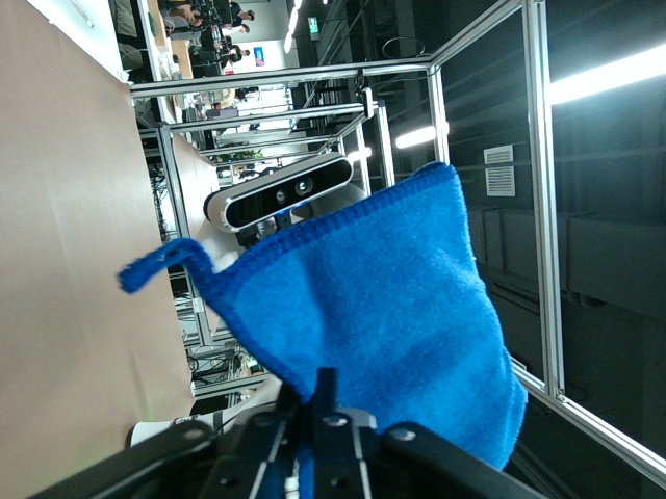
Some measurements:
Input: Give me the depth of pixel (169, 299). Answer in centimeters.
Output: 144.9 centimetres
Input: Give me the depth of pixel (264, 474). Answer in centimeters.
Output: 9.4 centimetres
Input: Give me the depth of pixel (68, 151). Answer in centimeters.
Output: 84.0 centimetres
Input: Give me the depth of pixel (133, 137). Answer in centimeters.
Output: 135.9 centimetres
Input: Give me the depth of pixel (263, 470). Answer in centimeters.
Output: 9.3 centimetres
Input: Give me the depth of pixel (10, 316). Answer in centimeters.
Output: 56.4 centimetres
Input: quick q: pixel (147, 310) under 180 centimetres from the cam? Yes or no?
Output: Yes
